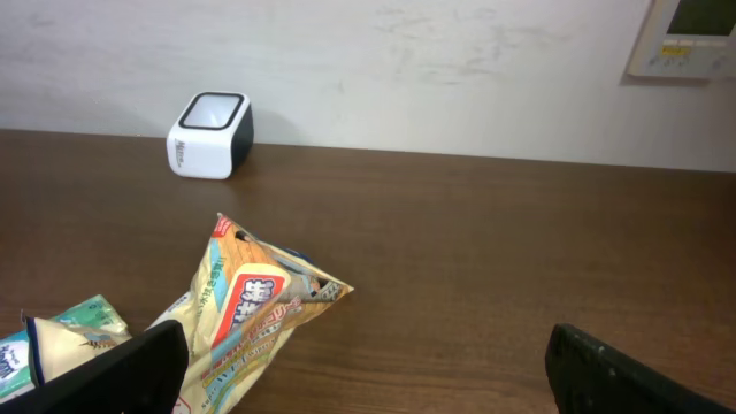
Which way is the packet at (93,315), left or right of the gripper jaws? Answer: Pretty sure it's left.
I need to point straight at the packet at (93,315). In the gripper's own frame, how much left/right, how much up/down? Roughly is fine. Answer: You'd move 20 centimeters left and 11 centimeters down.
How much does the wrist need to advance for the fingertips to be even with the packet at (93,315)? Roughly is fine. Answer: 14 centimeters or so.
